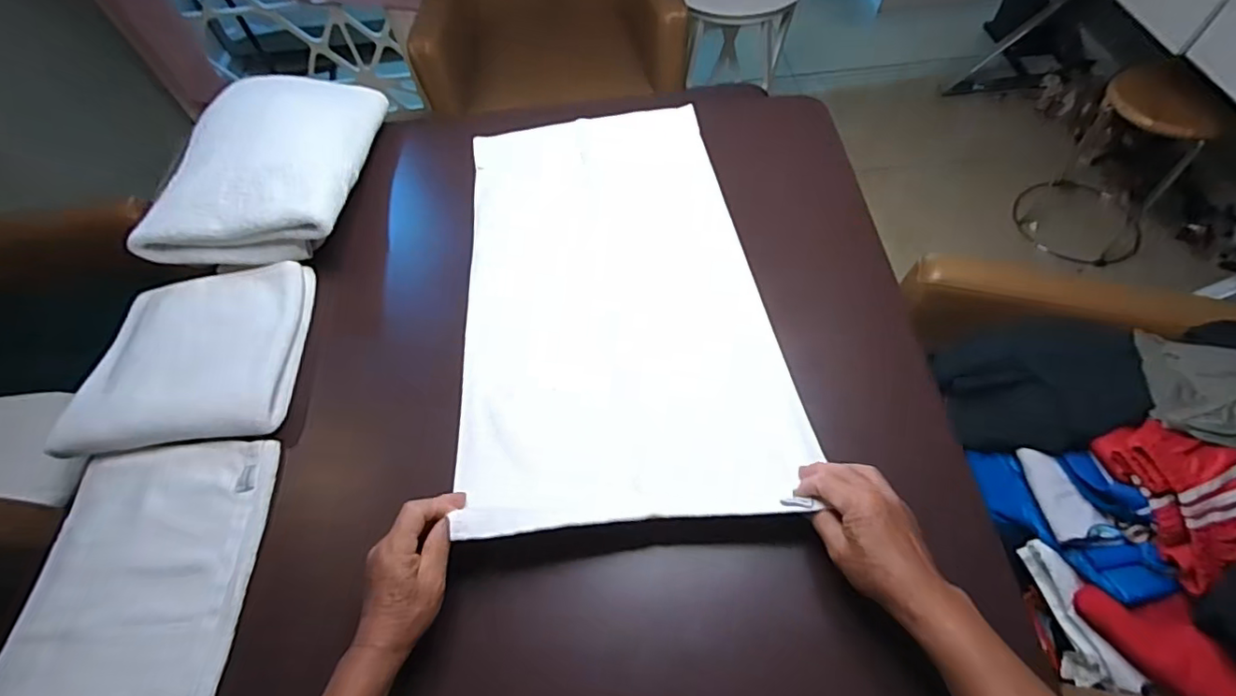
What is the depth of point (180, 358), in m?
0.707
